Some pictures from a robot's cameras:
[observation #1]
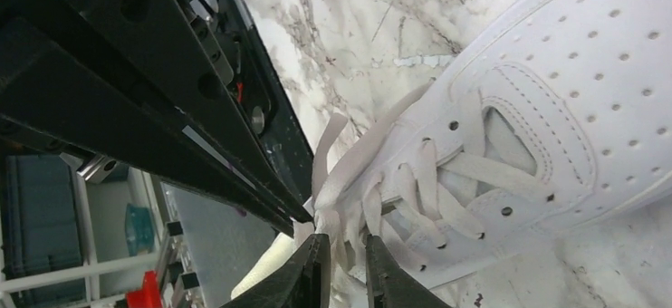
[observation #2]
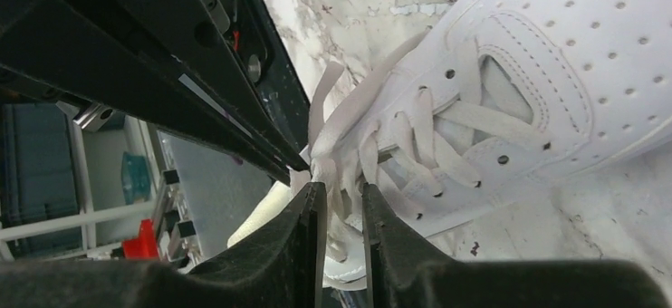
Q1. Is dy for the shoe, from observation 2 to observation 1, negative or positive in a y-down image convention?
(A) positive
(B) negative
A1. A

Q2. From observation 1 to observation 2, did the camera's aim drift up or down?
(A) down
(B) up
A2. A

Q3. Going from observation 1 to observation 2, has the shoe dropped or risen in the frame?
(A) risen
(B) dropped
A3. A

